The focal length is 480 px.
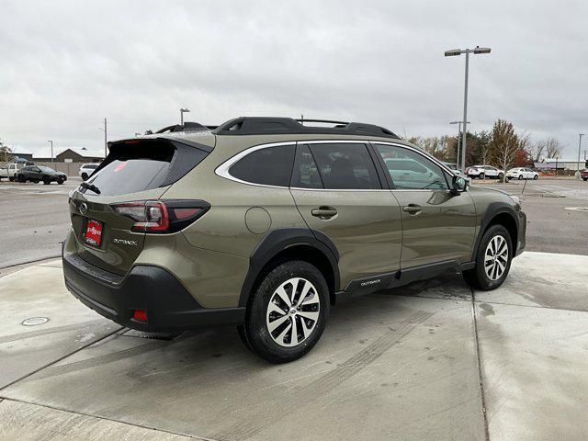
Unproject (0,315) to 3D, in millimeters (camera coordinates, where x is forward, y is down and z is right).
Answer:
(4605, 917, -2832)

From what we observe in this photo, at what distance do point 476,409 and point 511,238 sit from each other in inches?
128

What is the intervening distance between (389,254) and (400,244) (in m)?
0.16

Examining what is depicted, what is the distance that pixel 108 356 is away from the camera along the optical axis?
12.3ft

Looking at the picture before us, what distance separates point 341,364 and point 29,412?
2066mm

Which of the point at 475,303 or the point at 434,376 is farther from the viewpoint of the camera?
the point at 475,303

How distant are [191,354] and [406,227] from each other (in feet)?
6.93

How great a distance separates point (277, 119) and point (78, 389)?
2.38 meters

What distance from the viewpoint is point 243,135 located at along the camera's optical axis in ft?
11.5

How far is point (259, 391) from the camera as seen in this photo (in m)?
3.15

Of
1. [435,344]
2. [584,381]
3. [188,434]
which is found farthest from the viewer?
[435,344]

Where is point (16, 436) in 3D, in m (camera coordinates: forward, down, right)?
(2.64, 1.20, -1.53)

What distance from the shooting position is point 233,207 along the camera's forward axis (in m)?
3.14

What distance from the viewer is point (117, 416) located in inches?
112

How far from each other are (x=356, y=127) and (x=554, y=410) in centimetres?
262

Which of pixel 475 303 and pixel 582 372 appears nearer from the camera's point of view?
pixel 582 372

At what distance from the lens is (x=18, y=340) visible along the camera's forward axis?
4.01 metres

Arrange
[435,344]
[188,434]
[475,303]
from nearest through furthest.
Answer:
[188,434] < [435,344] < [475,303]

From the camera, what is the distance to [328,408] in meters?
2.93

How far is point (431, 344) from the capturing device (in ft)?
12.8

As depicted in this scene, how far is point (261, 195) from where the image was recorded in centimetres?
330

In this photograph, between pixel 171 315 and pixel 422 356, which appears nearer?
pixel 171 315

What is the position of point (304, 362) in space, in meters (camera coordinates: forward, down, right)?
(3.59, 1.07, 0.08)
